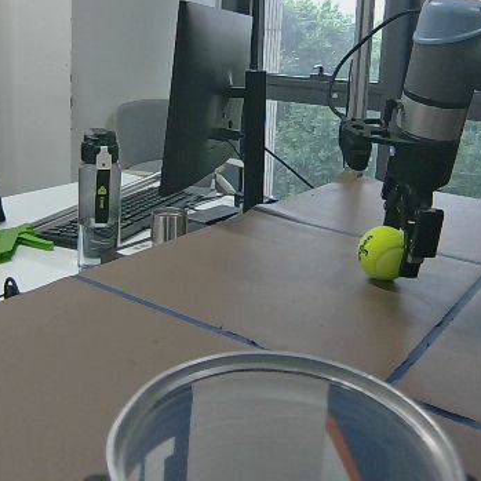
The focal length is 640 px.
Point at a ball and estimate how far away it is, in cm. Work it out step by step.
Location: (381, 246)
Edge pixels: (380, 226), (380, 279)
Apparent size = 279 - 226 = 53 px
True size: about 6.4 cm
Distance = focal length * true size / apparent size = 640 * 6.4 / 53 = 77.3 cm
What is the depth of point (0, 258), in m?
1.10
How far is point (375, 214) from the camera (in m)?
1.12
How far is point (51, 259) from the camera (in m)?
1.12
